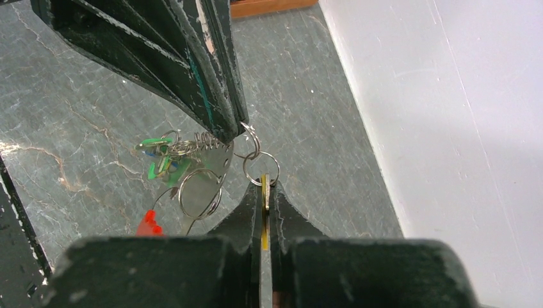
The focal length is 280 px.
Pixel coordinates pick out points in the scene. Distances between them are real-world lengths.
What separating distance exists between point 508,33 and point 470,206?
373 mm

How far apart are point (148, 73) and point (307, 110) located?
53.4 cm

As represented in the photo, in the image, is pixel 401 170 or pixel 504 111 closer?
pixel 504 111

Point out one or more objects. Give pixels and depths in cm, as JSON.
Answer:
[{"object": "yellow key", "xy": [264, 196], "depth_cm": 12.0}]

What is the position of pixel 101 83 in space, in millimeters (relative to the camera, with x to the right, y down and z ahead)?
(-241, -102, 393)

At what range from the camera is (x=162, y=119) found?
0.435 meters

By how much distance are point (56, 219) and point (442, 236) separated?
816mm

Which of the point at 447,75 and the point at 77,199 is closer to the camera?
the point at 77,199

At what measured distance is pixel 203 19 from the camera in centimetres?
9.2

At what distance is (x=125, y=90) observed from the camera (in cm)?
40.9

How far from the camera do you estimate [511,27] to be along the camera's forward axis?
0.501 metres

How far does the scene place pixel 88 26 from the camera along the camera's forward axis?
0.108 metres

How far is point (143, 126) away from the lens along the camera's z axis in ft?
1.363

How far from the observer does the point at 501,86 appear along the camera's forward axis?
0.536m

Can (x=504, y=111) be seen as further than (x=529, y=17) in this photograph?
Yes

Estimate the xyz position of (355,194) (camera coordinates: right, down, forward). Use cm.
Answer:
(20.9, 9.7, 67.7)

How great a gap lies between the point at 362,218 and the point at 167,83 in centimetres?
64.8

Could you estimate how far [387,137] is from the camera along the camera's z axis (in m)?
0.744
